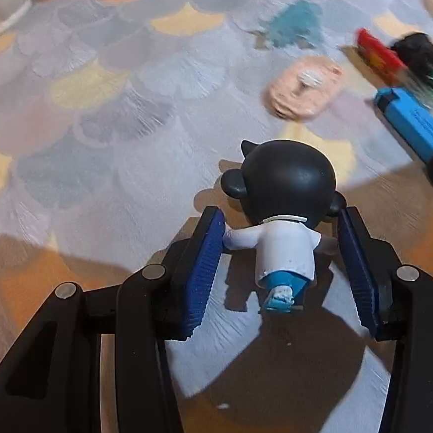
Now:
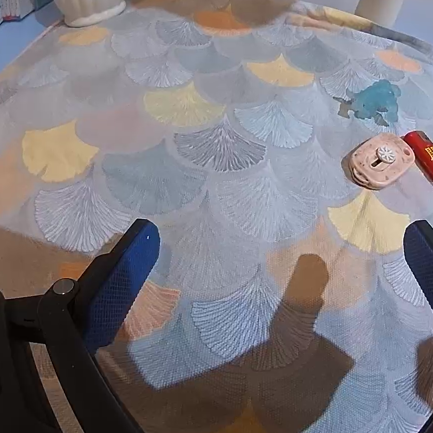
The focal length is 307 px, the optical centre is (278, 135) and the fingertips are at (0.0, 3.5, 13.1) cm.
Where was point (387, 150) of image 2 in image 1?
[311, 73]
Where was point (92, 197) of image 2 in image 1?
[16, 207]
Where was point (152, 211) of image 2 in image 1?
[70, 203]
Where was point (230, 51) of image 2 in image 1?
[134, 14]
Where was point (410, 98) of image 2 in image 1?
[337, 15]
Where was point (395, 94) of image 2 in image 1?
[314, 13]
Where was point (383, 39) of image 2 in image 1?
out of view
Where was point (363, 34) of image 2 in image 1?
out of view
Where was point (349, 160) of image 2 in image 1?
[267, 94]
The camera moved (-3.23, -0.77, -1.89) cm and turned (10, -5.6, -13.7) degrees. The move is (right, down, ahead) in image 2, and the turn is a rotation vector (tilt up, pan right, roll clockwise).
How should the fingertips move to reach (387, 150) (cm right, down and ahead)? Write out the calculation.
Same point in image 1: (311, 73)
Lens distortion: too large to triangulate
Depth by eye ≈ 20.3 cm
Right of the camera ≈ 7.5 cm
Down from the camera ≈ 1.0 cm
Offset = (right, down, depth) - fingertips = (7.5, 1.0, 20.3) - (0.0, 3.5, 13.1) = (7.5, -2.5, 7.2) cm
Is that point where the fingertips would close? no
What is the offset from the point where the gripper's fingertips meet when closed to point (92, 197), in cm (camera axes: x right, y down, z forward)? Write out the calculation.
Same point in image 1: (16, 207)
Lens distortion: too large to triangulate
Depth by eye ≈ 13.5 cm
Right of the camera ≈ -9.6 cm
Down from the camera ≈ 3.2 cm
Offset = (right, down, depth) - fingertips = (-9.6, 3.2, 13.5) - (0.0, 3.5, 13.1) = (-9.6, -0.3, 0.4) cm
Is that point where the fingertips would close? no
